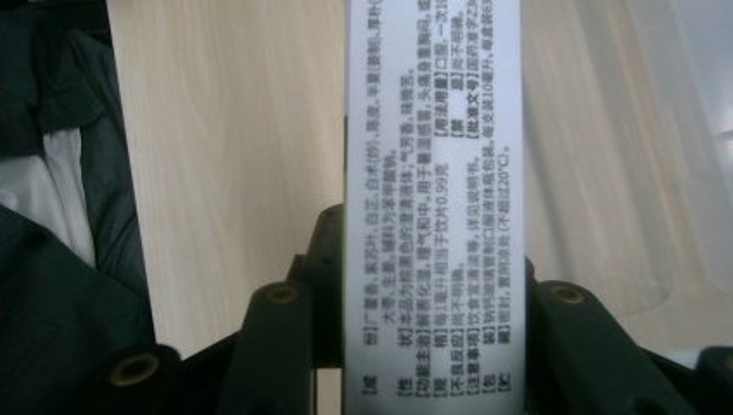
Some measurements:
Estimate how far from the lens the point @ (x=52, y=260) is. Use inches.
12.9 in
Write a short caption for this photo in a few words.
Gripper holding a Chinese medicine box
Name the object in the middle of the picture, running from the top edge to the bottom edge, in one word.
Box
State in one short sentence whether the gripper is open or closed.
The gripper is closed around a box.
